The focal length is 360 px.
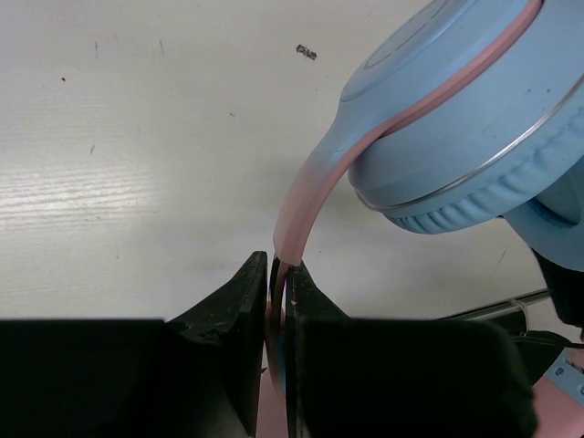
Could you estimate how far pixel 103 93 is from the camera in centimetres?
36.4

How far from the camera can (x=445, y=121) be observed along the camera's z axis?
95 millimetres

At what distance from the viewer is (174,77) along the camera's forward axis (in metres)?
0.390

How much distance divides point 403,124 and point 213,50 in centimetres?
36.9

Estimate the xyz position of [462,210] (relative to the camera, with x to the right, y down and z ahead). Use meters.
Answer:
(0.049, -0.003, 0.104)

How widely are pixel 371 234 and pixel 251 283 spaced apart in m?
0.402

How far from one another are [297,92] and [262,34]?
0.079 metres

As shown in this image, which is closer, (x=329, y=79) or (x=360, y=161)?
(x=360, y=161)

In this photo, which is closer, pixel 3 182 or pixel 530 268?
pixel 3 182

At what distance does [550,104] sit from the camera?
0.289 feet

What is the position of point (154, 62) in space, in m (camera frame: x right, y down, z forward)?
(-0.148, -0.172, 0.382)

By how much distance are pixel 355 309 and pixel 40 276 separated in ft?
1.193

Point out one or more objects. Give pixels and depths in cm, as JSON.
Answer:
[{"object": "blue cup", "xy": [456, 119], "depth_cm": 9.4}]

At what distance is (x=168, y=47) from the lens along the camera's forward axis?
0.387 metres

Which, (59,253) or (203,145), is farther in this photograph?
(203,145)

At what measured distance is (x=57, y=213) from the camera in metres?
0.350

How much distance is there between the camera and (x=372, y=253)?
492 millimetres

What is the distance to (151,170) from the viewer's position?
0.382 metres
